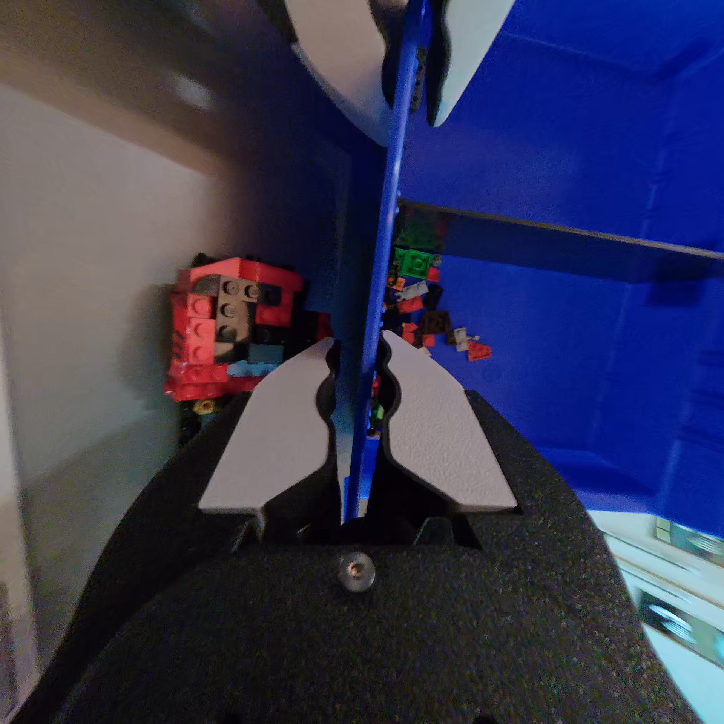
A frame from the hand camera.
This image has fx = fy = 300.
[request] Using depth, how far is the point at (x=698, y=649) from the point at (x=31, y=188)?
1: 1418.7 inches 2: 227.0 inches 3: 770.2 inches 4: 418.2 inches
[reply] 2
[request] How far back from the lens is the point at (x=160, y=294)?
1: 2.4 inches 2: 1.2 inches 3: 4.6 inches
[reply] 3
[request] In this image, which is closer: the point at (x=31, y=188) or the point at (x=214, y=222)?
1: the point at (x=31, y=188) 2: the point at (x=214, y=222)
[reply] 1
